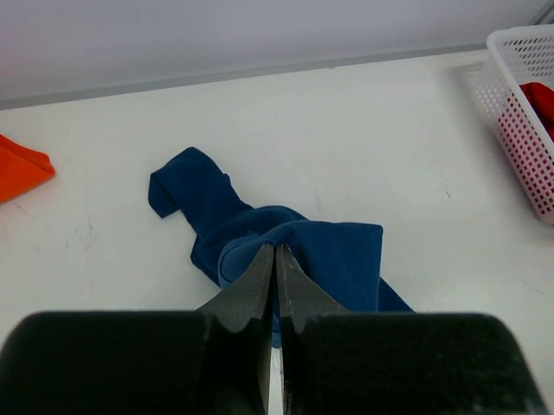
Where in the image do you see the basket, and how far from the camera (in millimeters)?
[519, 130], 533 millimeters

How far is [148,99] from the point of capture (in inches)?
22.26

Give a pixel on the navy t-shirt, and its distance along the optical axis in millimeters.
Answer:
(338,255), 165 millimeters

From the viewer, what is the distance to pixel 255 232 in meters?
0.47

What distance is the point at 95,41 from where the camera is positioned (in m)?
0.50

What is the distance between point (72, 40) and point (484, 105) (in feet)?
2.26

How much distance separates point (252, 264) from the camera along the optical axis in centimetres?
11.7

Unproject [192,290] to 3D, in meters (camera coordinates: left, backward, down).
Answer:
(0.115, -0.455, 0.105)

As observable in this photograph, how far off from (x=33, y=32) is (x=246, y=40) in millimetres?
307

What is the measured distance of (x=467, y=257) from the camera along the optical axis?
509 mm

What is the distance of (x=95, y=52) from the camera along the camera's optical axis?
518 millimetres

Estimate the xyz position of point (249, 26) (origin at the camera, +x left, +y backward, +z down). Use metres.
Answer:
(0.047, -0.545, -0.302)

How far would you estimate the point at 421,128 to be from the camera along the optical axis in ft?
1.96

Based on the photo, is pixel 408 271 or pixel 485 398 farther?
pixel 408 271

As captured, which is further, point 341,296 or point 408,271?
point 408,271

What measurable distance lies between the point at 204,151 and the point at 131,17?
21.4 cm

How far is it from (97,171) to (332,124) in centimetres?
38.4

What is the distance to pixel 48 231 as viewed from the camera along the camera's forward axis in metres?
0.47

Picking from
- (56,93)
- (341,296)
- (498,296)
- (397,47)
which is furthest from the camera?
(397,47)
